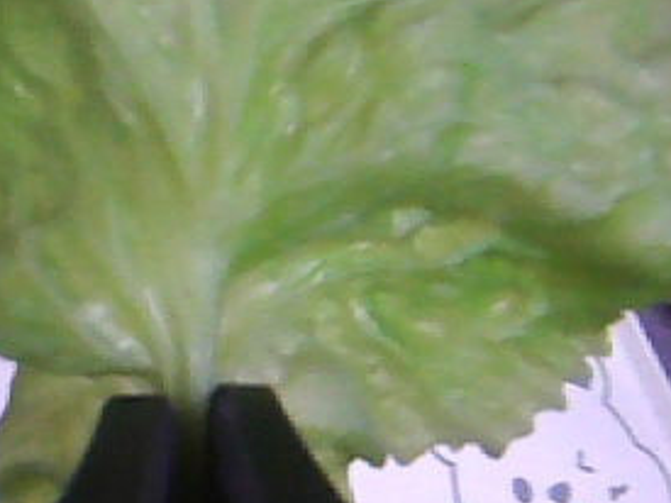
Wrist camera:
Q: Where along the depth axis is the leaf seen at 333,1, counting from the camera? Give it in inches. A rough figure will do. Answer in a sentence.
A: The distance from the camera to the leaf seen at 333,1 is 5 inches.
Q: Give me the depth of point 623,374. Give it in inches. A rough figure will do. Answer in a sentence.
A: Looking through the camera, point 623,374 is about 22 inches away.
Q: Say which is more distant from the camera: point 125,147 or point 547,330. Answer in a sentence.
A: Between point 547,330 and point 125,147, the one that lies farther from the camera is point 547,330.
